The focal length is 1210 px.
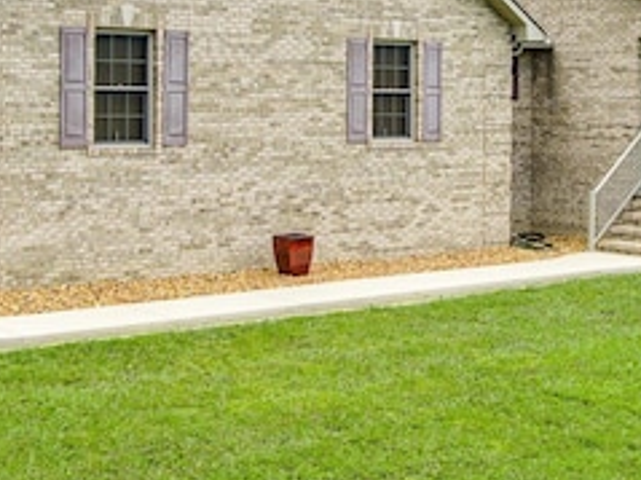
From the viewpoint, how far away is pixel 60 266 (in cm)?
1333

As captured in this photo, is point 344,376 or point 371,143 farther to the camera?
point 371,143

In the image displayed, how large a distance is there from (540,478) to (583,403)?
1.80 metres

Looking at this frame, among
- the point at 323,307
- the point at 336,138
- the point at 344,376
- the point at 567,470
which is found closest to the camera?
the point at 567,470

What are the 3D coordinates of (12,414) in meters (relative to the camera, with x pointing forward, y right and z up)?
(8.78, -2.14, -1.20)

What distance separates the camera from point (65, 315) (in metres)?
12.1

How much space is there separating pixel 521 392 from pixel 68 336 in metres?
4.15

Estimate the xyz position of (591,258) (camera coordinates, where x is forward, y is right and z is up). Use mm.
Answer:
(16542, 3739, -259)

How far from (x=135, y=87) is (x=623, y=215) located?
7993mm

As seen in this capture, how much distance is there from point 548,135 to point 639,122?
1.72 m

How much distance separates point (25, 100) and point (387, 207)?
5.18 m

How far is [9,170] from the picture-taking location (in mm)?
12884

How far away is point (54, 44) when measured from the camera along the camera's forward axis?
1305 centimetres

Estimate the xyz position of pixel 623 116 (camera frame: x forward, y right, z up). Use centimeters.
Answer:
(1838, 470, 190)

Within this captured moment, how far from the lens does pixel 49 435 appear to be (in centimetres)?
829

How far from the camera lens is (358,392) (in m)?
9.44

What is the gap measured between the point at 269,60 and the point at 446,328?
451 centimetres

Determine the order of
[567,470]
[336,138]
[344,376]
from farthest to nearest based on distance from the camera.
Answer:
[336,138], [344,376], [567,470]

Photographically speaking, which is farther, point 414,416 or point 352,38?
point 352,38

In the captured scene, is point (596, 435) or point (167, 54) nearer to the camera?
point (596, 435)

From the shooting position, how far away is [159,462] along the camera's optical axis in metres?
7.83

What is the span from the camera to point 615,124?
18.5m

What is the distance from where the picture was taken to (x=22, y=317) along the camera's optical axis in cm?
1191
